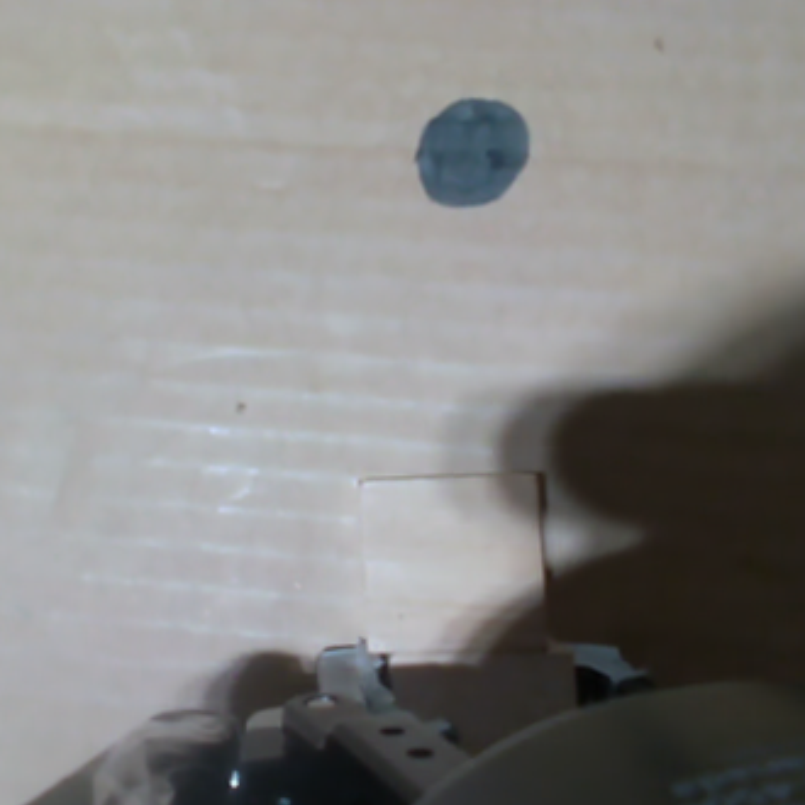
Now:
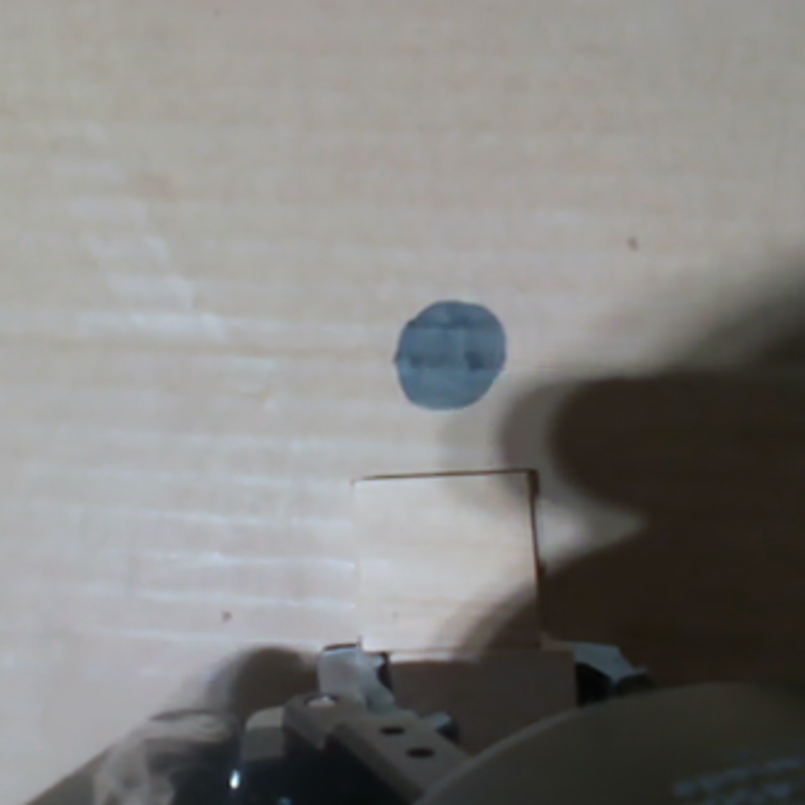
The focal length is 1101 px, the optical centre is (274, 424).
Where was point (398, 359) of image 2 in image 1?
[420, 156]
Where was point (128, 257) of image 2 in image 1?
[151, 50]
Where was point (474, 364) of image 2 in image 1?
[496, 162]
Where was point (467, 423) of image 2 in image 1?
[487, 220]
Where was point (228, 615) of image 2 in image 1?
[242, 407]
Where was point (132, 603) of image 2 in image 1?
[148, 394]
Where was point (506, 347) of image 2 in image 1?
[528, 145]
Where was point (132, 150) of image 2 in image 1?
out of view
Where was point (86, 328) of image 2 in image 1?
[108, 121]
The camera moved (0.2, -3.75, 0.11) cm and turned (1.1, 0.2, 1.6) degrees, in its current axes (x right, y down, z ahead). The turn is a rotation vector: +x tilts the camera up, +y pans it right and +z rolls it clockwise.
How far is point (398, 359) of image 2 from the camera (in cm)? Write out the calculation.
In image 1: (420, 156)
Lens distortion: small
With the camera's turn undone = (420, 156) rotated by (-1.1, -0.2, -1.6) degrees = (408, 175)
Shift in y = 175 - 359 = -184 px
Pixels from centre = 175 - 424 = -249 px
Depth = (focal length · move down - pixels from centre · move ahead) / shift = (1101 · (-3.75) - (-249) · 0.11) / (-184) = (-4128.75 - (-27.39)) / (-184) = -4101.36 / (-184) = 22.3 cm
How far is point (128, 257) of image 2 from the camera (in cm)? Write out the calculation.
In image 1: (151, 50)
Lens distortion: small
With the camera's turn undone = (151, 50) rotated by (-1.1, -0.2, -1.6) degrees = (138, 77)
Shift in y = 77 - 257 = -180 px
Pixels from centre = 77 - 424 = -347 px
Depth = (focal length · move down - pixels from centre · move ahead) / shift = (1101 · (-3.75) - (-347) · 0.11) / (-180) = (-4128.75 - (-38.17)) / (-180) = -4090.58 / (-180) = 22.7 cm
